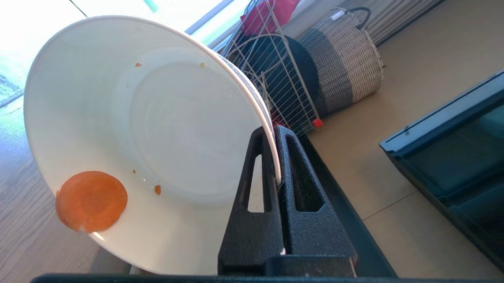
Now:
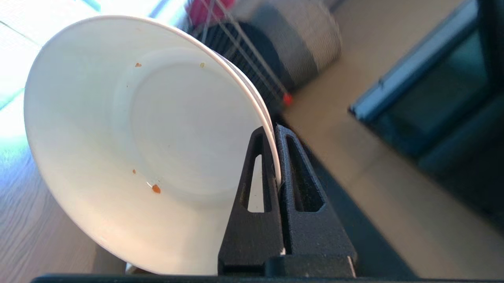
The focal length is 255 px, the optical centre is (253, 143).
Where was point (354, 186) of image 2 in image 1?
[373, 222]
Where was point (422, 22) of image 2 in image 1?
[469, 74]
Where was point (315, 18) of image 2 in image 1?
[361, 50]
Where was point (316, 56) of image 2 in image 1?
[355, 87]
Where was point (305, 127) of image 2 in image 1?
[330, 153]
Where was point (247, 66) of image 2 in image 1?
[287, 84]
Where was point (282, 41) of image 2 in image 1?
[325, 65]
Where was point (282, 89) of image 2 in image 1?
[315, 113]
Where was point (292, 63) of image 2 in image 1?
[330, 88]
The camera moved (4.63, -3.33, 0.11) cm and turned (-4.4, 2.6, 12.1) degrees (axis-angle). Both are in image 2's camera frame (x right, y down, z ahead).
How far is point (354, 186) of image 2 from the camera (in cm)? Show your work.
Match in image 1: (373, 222)
Lens distortion: small
Without the rotation = (373, 222) rotated by (4.4, -2.6, -12.1) degrees = (369, 175)
Shift in x = 369 − 354 = 15 px
Pixels from centre = 369 − 253 = 116 px
Depth = (focal length × move right − pixels from centre × move ahead) / shift = (255 × 4.63 − 116 × 0.11) / 15 = (1180.65 − 12.76) / 15 = 1167.89 / 15 = 77.9 cm
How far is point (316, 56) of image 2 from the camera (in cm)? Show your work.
Match in image 1: (355, 87)
Lens distortion: small
Without the rotation = (355, 87) rotated by (4.4, -2.6, -12.1) degrees = (328, 48)
Shift in x = 328 − 316 = 12 px
Pixels from centre = 328 − 253 = 75 px
Depth = (focal length × move right − pixels from centre × move ahead) / shift = (255 × 4.63 − 75 × 0.11) / 12 = (1180.65 − 8.25) / 12 = 1172.4 / 12 = 97.7 cm
